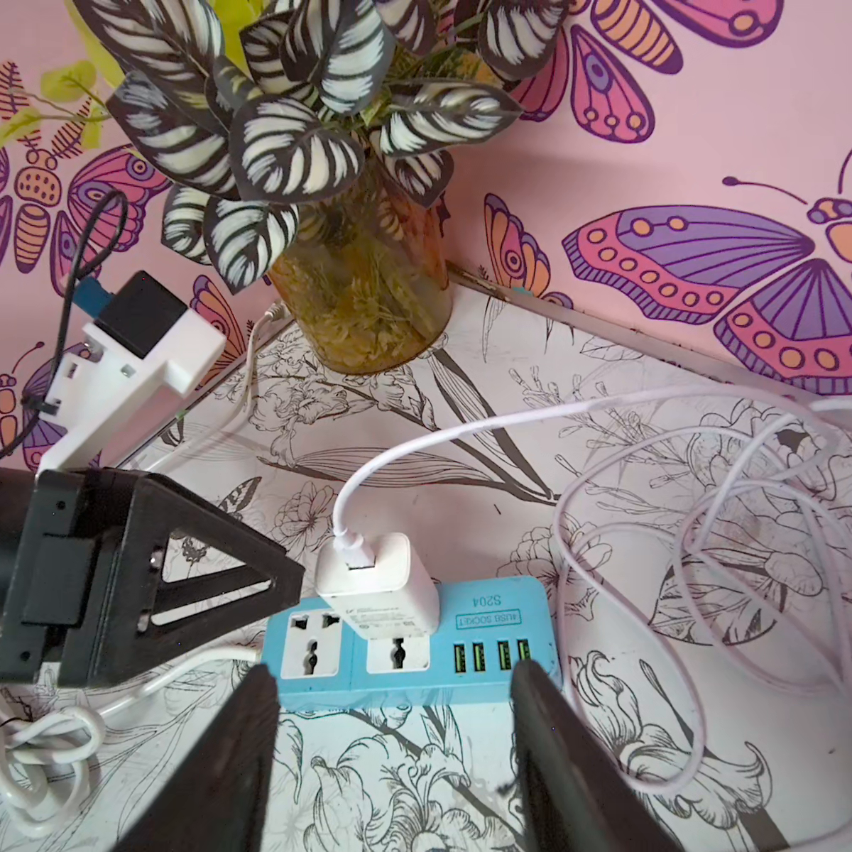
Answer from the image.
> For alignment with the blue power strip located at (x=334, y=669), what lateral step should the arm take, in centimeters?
3.1 cm to the left
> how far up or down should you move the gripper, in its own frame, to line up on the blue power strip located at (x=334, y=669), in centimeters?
13.4 cm down
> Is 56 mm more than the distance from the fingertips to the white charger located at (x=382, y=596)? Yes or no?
no
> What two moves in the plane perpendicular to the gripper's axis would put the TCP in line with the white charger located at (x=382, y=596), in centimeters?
0.5 cm to the left; 7.2 cm down
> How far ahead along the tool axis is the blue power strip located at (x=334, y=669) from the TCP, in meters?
0.107 m
